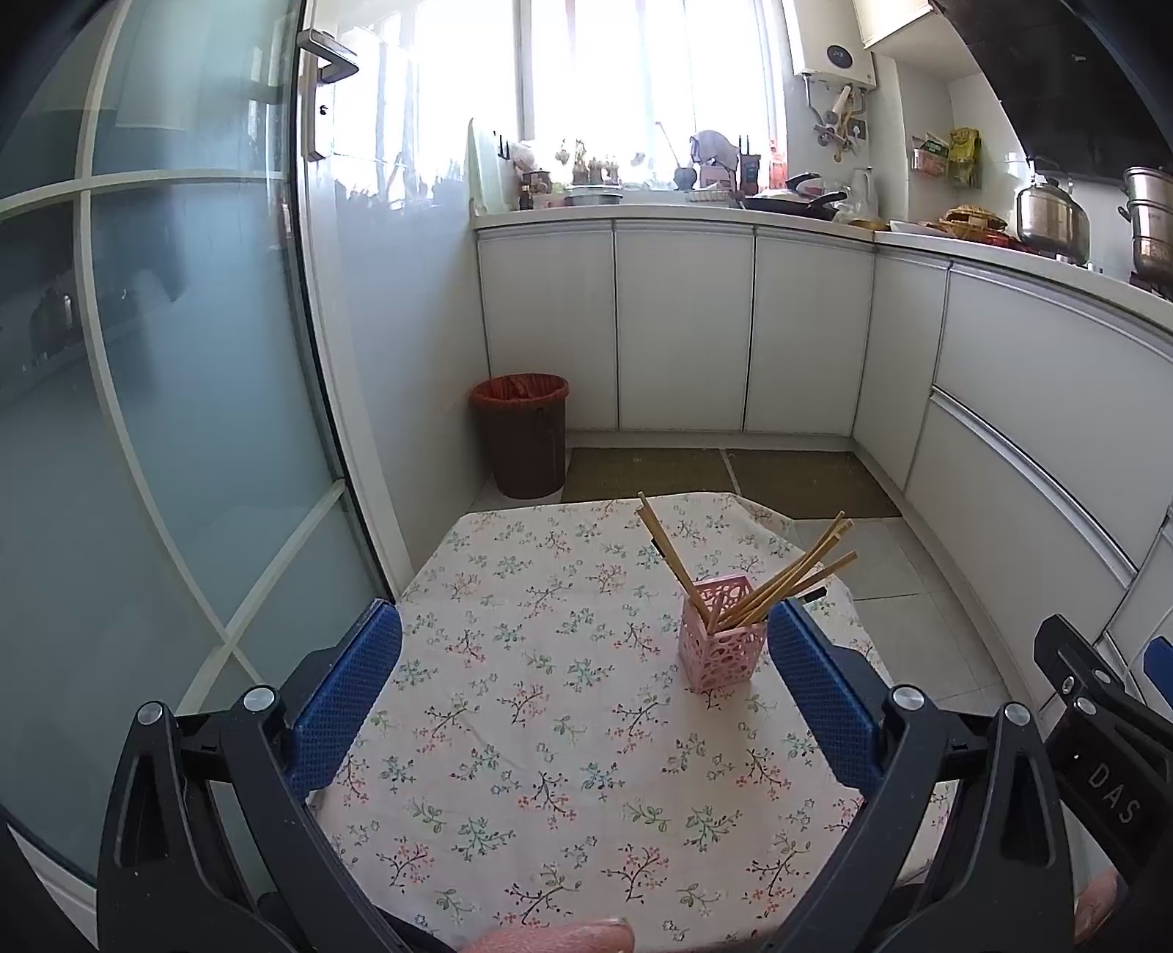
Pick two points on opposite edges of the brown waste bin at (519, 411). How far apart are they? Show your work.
True size ~ 23.9 cm
Edge pixels: (479, 436), (564, 436)
Size in pixels = 564 - 479 = 85 px
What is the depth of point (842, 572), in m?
0.935
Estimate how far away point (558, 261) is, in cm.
119.1
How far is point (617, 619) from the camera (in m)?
0.543
